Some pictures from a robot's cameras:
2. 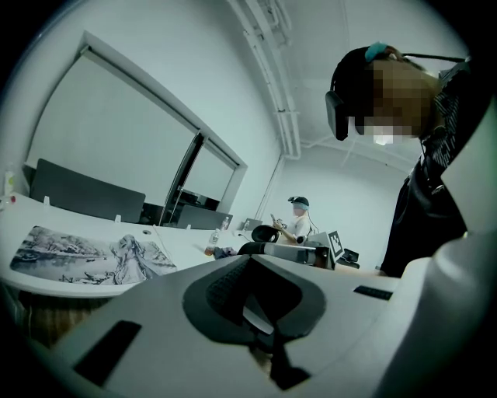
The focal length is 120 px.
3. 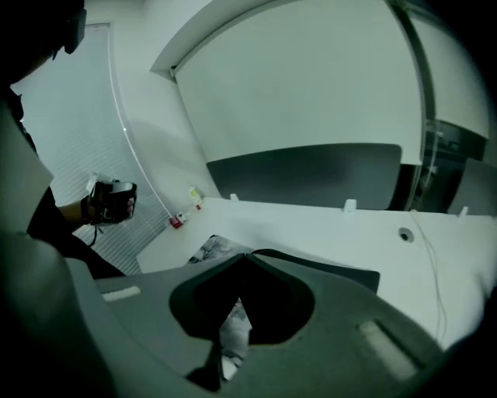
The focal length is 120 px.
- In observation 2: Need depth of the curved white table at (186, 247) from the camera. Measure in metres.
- 0.8 m
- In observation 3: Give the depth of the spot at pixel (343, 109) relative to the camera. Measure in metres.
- 0.3 m
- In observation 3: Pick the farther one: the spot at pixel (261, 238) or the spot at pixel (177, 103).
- the spot at pixel (177, 103)
